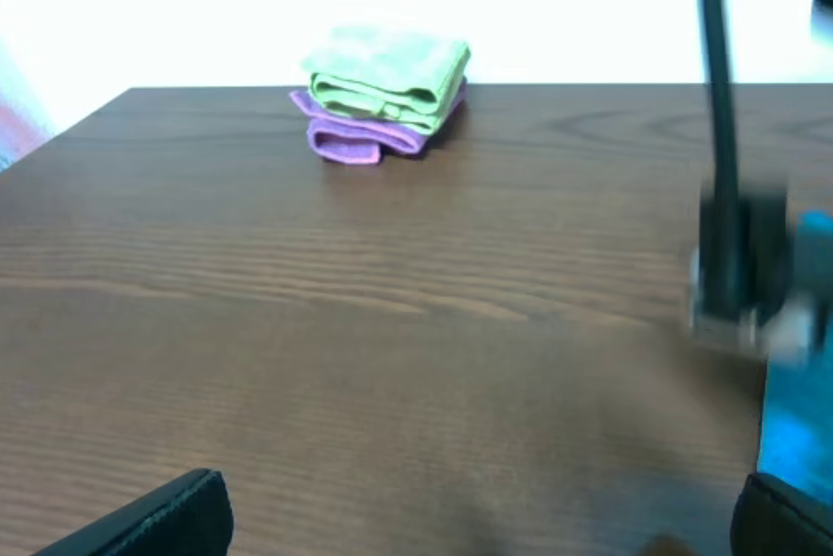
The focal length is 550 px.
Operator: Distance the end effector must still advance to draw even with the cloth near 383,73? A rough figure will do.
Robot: 41 cm.
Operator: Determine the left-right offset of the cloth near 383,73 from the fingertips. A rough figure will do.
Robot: Left by 8 cm.
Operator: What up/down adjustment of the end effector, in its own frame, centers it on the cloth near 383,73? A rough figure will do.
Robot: Up by 5 cm.
